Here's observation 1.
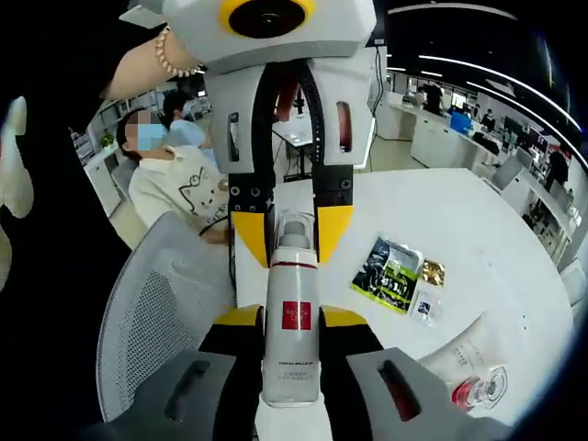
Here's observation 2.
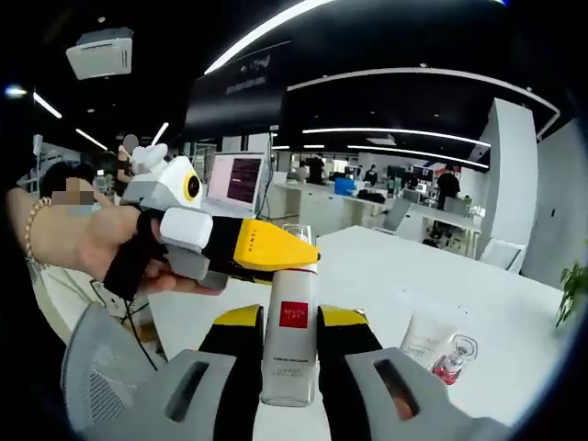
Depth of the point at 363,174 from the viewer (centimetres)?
488.7
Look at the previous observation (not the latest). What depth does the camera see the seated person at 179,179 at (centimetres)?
60.7
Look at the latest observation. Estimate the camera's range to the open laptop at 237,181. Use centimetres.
75.8
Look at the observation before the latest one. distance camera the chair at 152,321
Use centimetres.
17.7
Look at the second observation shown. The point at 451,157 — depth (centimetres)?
400.1
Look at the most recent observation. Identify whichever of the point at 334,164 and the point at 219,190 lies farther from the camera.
point at 334,164
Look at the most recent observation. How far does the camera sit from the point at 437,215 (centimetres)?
207.7
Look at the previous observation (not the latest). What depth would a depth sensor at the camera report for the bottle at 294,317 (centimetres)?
9.2
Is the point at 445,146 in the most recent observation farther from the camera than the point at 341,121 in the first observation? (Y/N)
Y
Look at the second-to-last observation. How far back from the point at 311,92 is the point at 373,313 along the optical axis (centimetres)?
18.8
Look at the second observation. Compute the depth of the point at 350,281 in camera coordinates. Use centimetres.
56.1
